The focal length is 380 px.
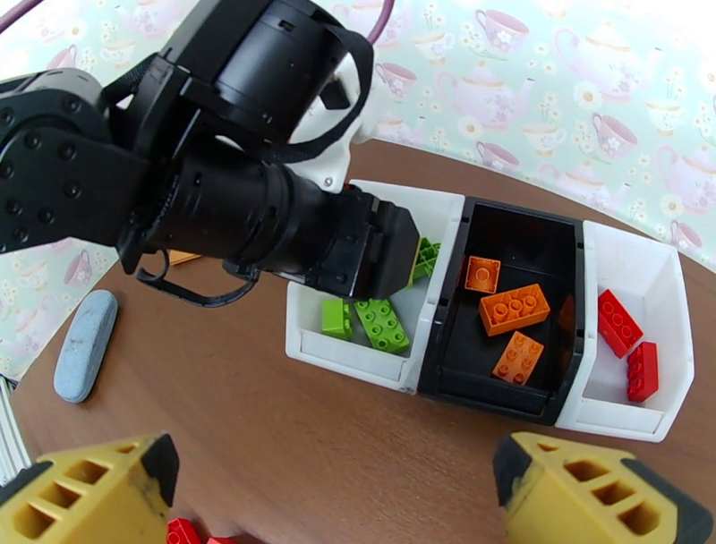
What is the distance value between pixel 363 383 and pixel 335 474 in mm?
88

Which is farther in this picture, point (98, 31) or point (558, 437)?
point (98, 31)

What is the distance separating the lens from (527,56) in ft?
1.126

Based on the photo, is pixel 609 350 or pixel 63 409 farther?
pixel 63 409

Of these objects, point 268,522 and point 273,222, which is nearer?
point 273,222

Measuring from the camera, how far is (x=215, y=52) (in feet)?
0.370

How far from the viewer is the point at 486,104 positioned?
43.1cm

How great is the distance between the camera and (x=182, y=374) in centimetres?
36.4

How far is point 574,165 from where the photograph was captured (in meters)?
0.410

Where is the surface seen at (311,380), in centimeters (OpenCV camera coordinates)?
(-3.1, 9.6, 33.7)

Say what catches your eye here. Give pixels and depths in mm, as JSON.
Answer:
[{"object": "brown table", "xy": [268, 430], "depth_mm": 313}, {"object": "black open plastic bin", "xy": [447, 313], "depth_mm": 270}]

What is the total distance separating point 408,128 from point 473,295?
31.4cm

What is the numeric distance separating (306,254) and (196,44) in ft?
0.404

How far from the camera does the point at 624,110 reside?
0.305 meters

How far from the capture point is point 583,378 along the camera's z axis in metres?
0.225

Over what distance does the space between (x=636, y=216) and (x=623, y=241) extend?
0.183 m

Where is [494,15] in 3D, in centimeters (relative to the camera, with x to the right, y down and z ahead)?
(17.6, -30.6, 32.6)

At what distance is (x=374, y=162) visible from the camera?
524 mm
